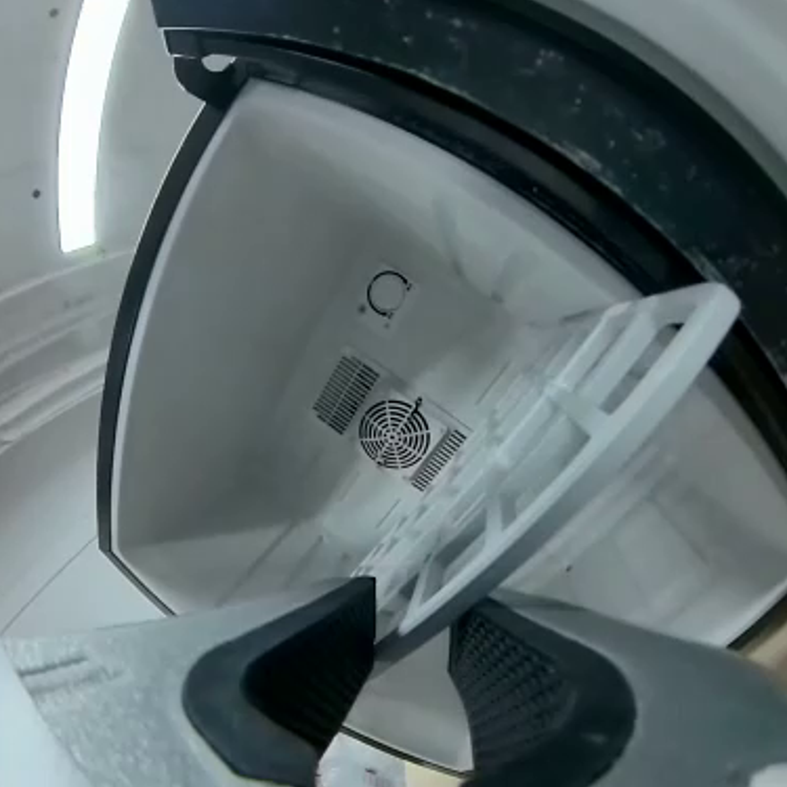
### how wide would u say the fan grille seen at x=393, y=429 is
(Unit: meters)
0.080 m.

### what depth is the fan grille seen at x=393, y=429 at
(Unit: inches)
13.9 in.

